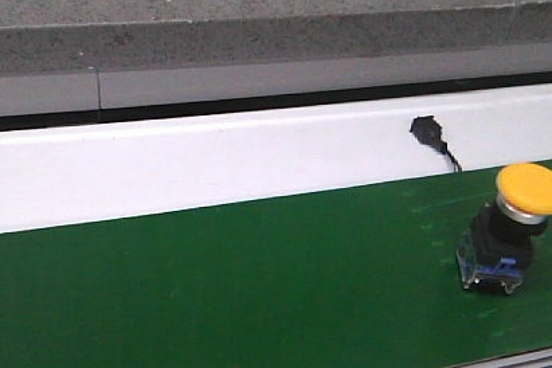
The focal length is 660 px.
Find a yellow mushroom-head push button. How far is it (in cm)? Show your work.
Pixel: (496, 250)
Edge pixels: (476, 288), (545, 168)
Apparent size = sqrt((545 - 476)^2 + (288 - 168)^2) = 138 px
Actual size: about 7.8 cm
Distance = focal length * actual size / apparent size = 660 * 7.8 / 138 = 37.3 cm
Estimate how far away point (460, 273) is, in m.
0.405
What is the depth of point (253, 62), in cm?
56.8
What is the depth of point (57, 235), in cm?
40.1
